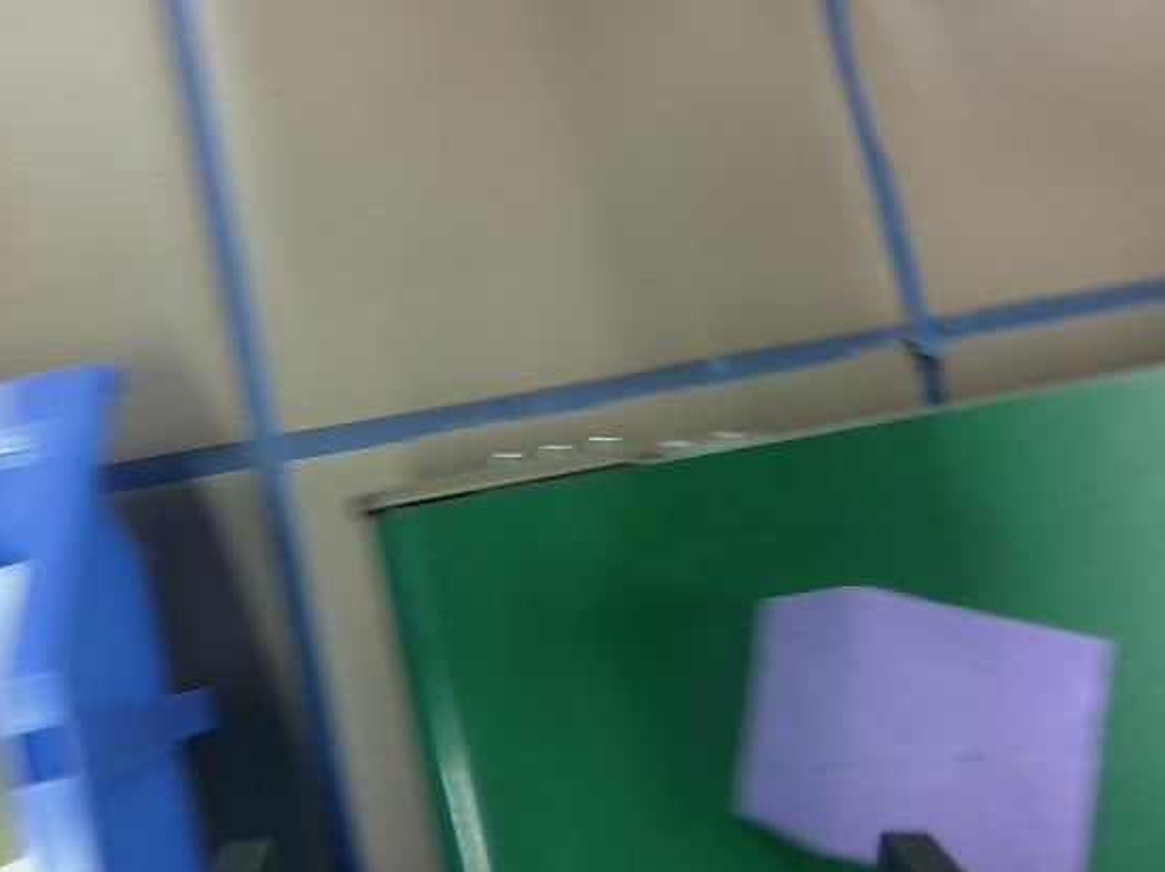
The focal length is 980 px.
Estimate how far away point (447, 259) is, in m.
0.352
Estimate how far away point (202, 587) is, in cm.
33.4
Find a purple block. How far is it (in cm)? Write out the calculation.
Position in the image: (922, 741)
Edges: (749, 702), (1100, 772)
Size in the image = √((1100 − 749)² + (772 − 702)²) = 358 px
Actual size ≈ 10.2 cm
Depth = focal length × actual size ÷ size in the image = 980 × 10.2 ÷ 358 = 27.9 cm
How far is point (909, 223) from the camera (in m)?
0.364
